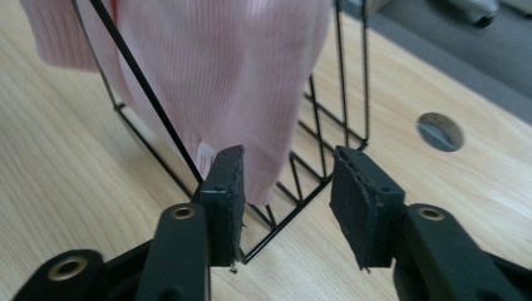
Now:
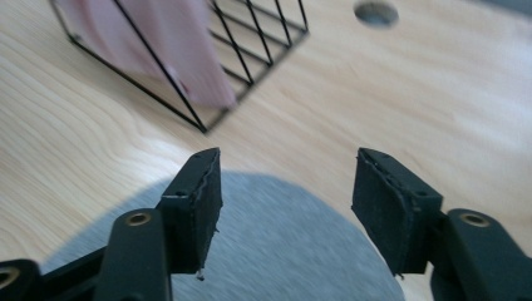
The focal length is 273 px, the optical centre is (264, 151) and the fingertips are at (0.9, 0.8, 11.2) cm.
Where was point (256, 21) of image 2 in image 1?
[318, 126]
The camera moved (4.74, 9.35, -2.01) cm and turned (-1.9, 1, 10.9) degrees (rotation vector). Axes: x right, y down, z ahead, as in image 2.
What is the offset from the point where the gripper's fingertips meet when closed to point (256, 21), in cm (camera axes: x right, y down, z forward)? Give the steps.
In image 1: (318, 126)
Lens distortion: small
Without the rotation = (318, 126) rotated by (1.9, -1, -10.9) degrees = (307, 108)
Parallax in y = 108 − 21 = 87 px
Pixels from centre = 108 − 151 = -43 px
Depth = (focal length × move down − pixels from centre × move ahead) ÷ parallax = (273 × 9.35 − (-43) × (-2.01)) ÷ 87 = (2552.55 − 86.43) ÷ 87 = 2466.12 ÷ 87 = 28.3 cm
Right of the camera = (x − centre x) × depth ÷ focal length = (256 − 264) × 28.3 ÷ 273 = -0.8 cm
Down from the camera = (y − centre y) × depth ÷ focal length = (21 − 151) × 28.3 ÷ 273 = -13.5 cm
Offset = (right, down, depth) − fingertips = (-0.8, -13.5, 28.3) − (0.9, 0.8, 11.2) = (-1.7, -14.3, 17.1) cm
Between the fingers? no
